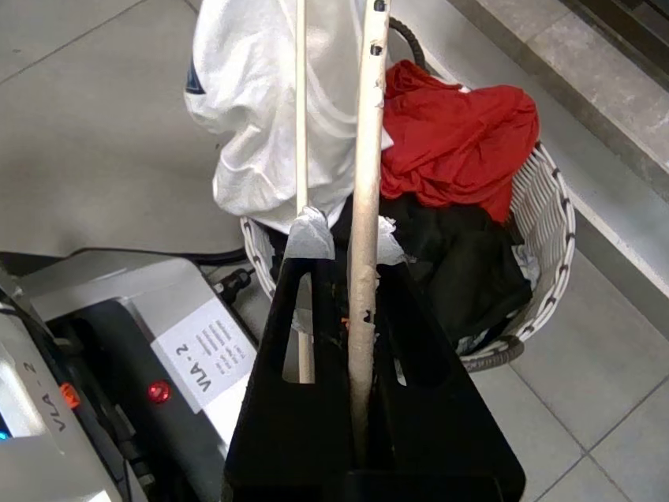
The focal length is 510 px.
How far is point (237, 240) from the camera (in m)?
0.973
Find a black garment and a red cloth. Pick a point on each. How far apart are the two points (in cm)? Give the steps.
Black garment: pixel (464, 267), depth ≈ 55.8 cm
Red cloth: pixel (464, 135), depth ≈ 56.1 cm
Difference in the image plane ≈ 14.5 cm
Depth difference = 56.1 - 55.8 = 0.3 cm
Straight-line distance = sqrt(difference in the image plane^2 + depth difference^2) = sqrt(14.5^2 + 0.3^2) = 14.5 cm
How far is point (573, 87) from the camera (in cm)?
69.7
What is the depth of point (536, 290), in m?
0.577
